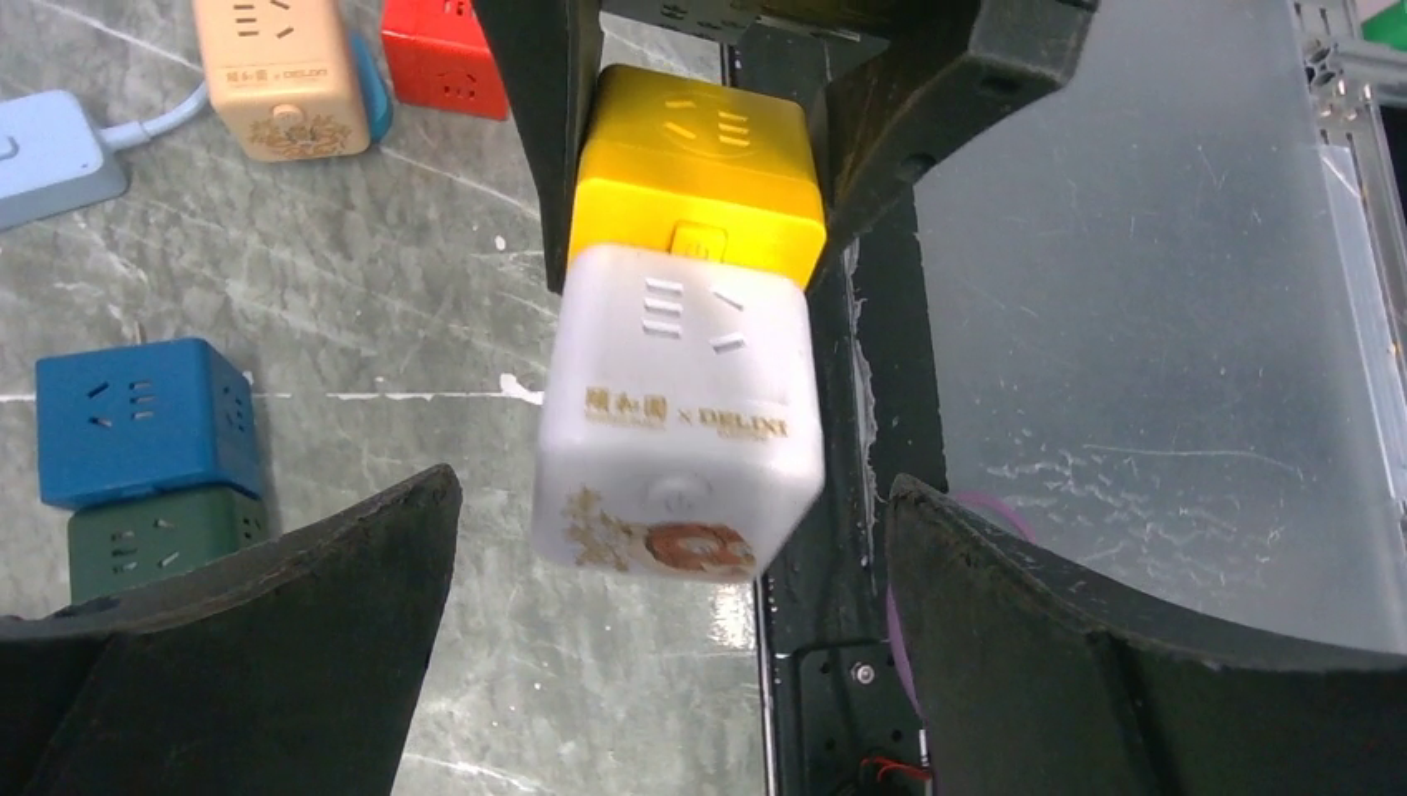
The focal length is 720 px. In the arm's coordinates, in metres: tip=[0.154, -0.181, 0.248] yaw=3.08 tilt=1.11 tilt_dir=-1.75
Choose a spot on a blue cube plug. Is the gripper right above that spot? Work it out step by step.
Blue cube plug: pixel (143, 405)
Going straight down, the gripper lands at: (672, 486)
Error right in the picture ~ -0.182 m
Error up in the picture ~ 0.041 m
Picture right, in the arm's axes = (cos(yaw), sin(yaw)) = (cos(3.08), sin(3.08)) = (-0.998, 0.062)
Picture up, in the arm's axes = (-sin(yaw), cos(yaw)) = (-0.062, -0.998)
Move = error right * picture right + error up * picture up = -0.182 * (-0.998, 0.062) + 0.041 * (-0.062, -0.998) = (0.179, -0.052) m
New position = tip + move = (0.154, -0.181) + (0.179, -0.052) = (0.333, -0.233) m
Distance to move = sqrt(0.179**2 + (-0.052)**2) = 0.186 m
Lined up (within 0.02 m)? 0.186 >= 0.02, so no
